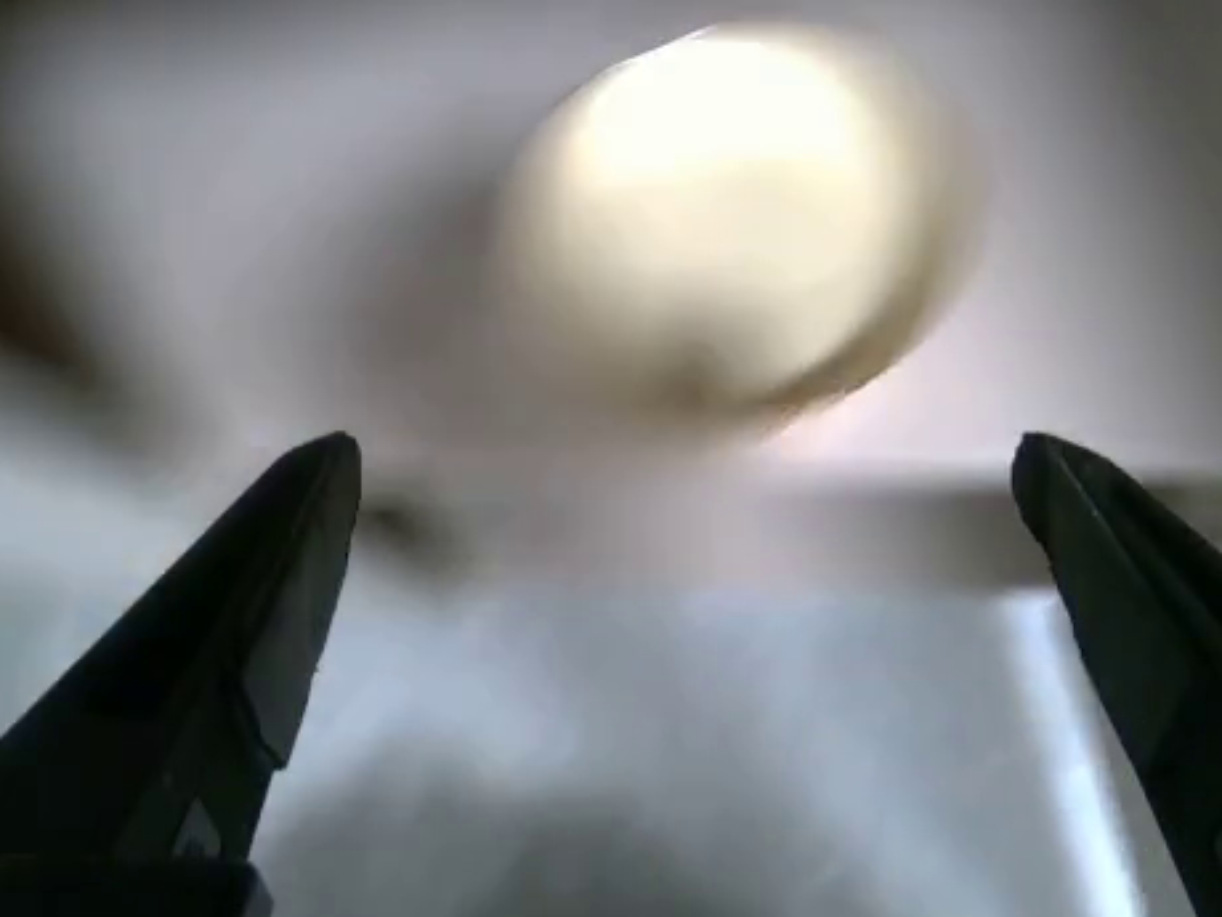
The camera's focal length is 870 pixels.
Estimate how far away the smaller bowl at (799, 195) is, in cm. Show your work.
True span ~ 15.6 cm
Edge pixels: (543, 323), (940, 125)
Span in the image = sqrt((940 - 543)**2 + (323 - 125)**2) = 444 px
Depth = focal length * true span / span in the image = 870 * 15.6 / 444 = 30.6 cm
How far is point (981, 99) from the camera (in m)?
0.303
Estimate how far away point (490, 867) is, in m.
0.672
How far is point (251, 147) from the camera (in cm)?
35.5
